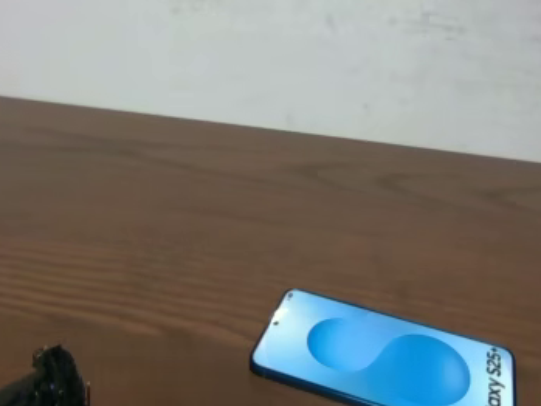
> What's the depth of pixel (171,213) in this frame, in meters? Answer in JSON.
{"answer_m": 0.452}
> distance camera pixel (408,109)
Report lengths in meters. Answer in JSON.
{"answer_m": 0.584}
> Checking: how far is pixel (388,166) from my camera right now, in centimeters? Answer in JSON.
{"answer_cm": 55.7}
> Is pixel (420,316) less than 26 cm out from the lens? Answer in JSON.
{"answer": false}
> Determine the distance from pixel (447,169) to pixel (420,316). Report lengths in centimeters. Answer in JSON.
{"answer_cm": 25.8}
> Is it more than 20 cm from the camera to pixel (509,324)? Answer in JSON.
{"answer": true}
